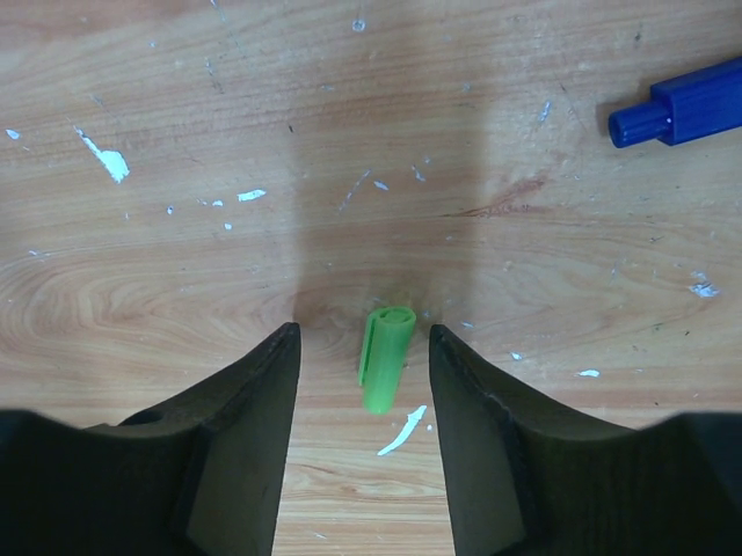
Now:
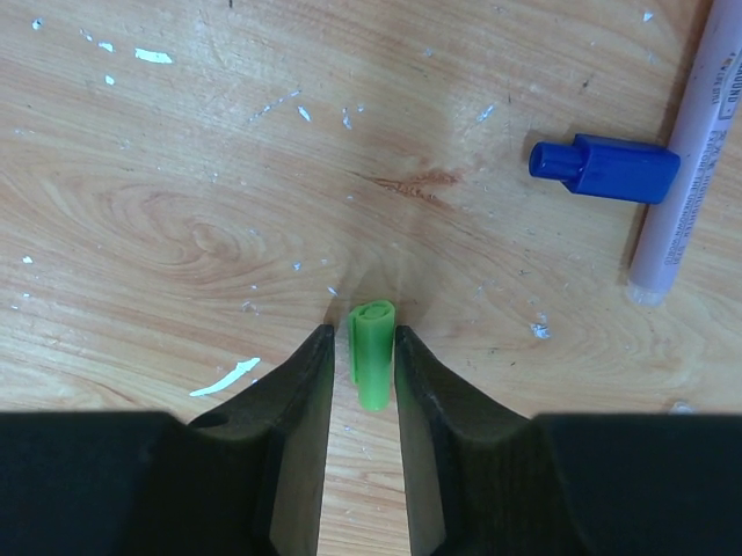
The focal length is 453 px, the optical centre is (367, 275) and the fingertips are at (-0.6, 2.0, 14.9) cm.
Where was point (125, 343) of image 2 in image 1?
[311, 425]
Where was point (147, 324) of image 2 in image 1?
[322, 405]
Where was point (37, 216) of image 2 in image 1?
[214, 346]
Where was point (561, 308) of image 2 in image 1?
[718, 259]
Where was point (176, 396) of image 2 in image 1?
[367, 459]
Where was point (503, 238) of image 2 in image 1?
[616, 215]
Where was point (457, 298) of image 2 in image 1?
[593, 289]
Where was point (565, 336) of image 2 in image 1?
[736, 286]
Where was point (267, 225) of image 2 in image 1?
[386, 289]
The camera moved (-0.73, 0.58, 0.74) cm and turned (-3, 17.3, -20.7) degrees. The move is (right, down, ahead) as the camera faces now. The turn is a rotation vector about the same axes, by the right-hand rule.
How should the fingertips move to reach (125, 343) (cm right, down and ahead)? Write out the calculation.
In image 1: (311, 425)
Lens distortion: small
Without the rotation = (311, 425) rotated by (3, -17.3, 20.7) degrees = (115, 356)
Parallax in y = 356 - 343 = 13 px
Pixels from centre = 356 - 275 = 81 px
Depth = (focal length × move down - pixels from centre × move ahead) / parallax = (453 × 0.58 - 81 × 0.74) / 13 = (262.74 - 59.94) / 13 = 202.8 / 13 = 15.6 cm
Right of the camera = (x - centre x) × depth / focal length = (125 - 367) × 15.6 / 453 = -8.3 cm
Down from the camera = (y - centre y) × depth / focal length = (343 - 275) × 15.6 / 453 = 2.3 cm
Offset = (right, down, depth) - fingertips = (-8.3, 2.3, 15.6) - (-0.6, 2.0, 14.9) = (-7.7, 0.3, 0.7) cm
Between the fingers? no
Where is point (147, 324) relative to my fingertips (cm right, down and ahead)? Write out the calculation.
In image 1: (322, 405)
Lens distortion: small
Without the rotation = (322, 405) rotated by (3, -17.3, 20.7) degrees = (135, 339)
Parallax in y = 339 - 324 = 15 px
Pixels from centre = 339 - 275 = 64 px
Depth = (focal length × move down - pixels from centre × move ahead) / parallax = (453 × 0.58 - 64 × 0.74) / 15 = (262.74 - 47.36) / 15 = 215.38 / 15 = 14.4 cm
Right of the camera = (x - centre x) × depth / focal length = (147 - 367) × 14.4 / 453 = -7.0 cm
Down from the camera = (y - centre y) × depth / focal length = (324 - 275) × 14.4 / 453 = 1.6 cm
Offset = (right, down, depth) - fingertips = (-7.0, 1.6, 14.4) - (-0.6, 2.0, 14.9) = (-6.4, -0.4, -0.5) cm
Between the fingers? no
